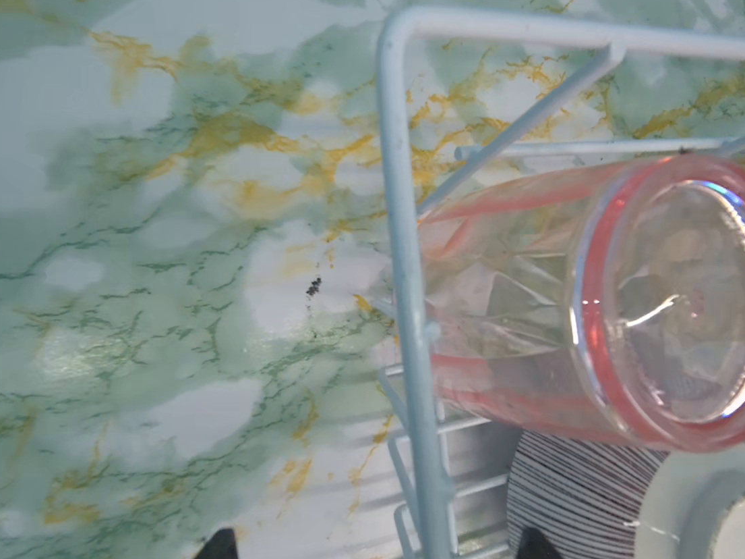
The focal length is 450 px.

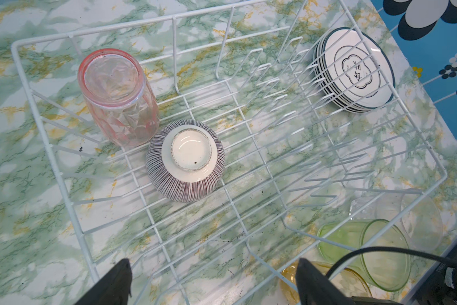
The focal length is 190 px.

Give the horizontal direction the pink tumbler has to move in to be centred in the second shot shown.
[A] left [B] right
B
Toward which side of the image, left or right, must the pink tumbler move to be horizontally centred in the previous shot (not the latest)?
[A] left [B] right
A
